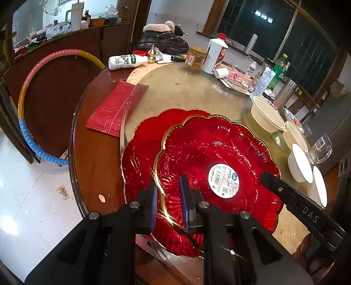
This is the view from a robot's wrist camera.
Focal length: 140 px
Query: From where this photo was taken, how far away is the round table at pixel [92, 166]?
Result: 19.5 cm
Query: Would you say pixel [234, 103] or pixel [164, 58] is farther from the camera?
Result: pixel [164, 58]
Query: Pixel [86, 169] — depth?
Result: 18.9 cm
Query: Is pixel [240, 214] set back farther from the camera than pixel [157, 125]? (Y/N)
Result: N
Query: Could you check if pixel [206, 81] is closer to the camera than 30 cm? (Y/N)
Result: N
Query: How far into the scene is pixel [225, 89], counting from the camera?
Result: 48.2 cm
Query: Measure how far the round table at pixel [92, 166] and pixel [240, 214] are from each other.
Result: 21.3 cm
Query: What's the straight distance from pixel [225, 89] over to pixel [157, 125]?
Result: 45.2 cm
